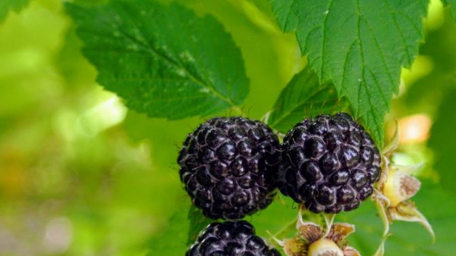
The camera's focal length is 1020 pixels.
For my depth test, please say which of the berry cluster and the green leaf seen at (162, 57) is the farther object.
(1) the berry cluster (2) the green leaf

2

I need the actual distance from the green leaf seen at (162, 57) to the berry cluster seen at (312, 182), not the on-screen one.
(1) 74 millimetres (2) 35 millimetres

2

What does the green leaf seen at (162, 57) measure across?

17 millimetres.

